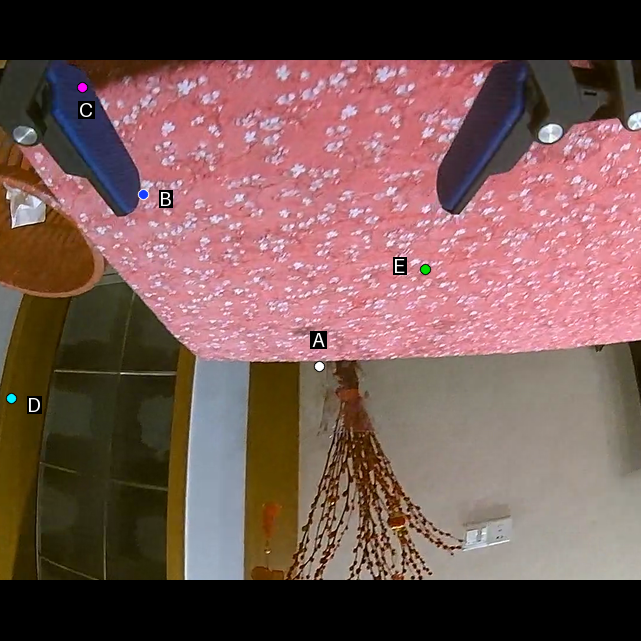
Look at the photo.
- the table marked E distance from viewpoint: 41.2 cm.
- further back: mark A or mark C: Mark A.
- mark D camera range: 117.3 cm.
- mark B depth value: 28.4 cm.
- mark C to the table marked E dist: 39.6 cm.
